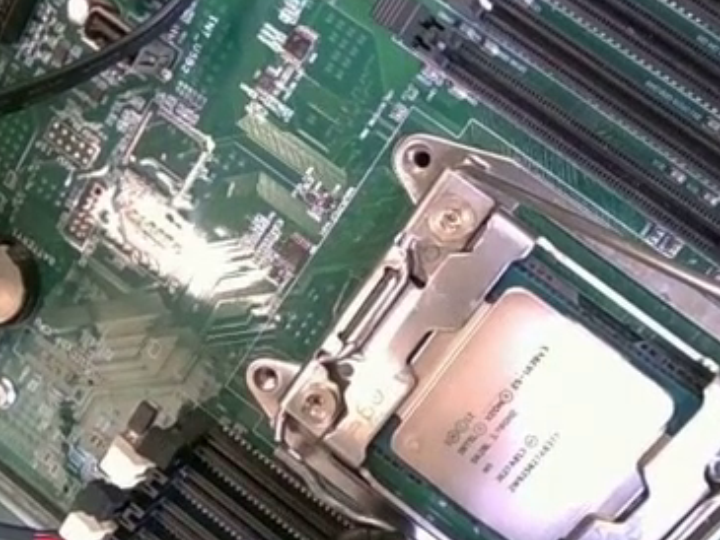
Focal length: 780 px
### Estimate depth: the spot at (502, 485). Report lengths in mm. Digits only.
151

### Distance from the cpu at (529, 418) to the spot at (683, 529) (mm)? Digits only.
36

### Tell me if the socket at (369, 363) is nearer to the camera than 200 millimetres. Answer yes or no.
yes

### What distance separates the green motherboard at (172, 223) from the socket at (369, 363) (mm)? Digits only.
53

### In this picture, how far from the camera is the spot at (657, 263) (mm)? Digits only.
123

